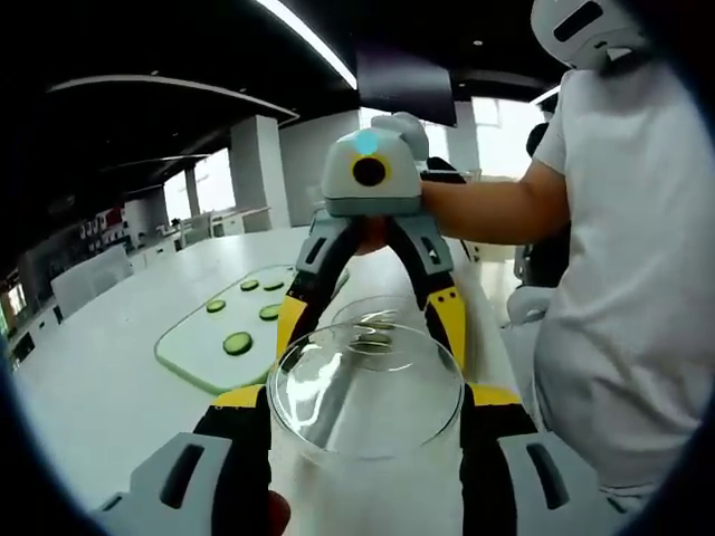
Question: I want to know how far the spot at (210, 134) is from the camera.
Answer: 139.7 inches

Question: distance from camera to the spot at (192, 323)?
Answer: 10.0 inches

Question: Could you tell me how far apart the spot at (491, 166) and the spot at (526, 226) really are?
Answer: 180.5 inches

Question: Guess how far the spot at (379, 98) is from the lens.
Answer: 28.2 inches

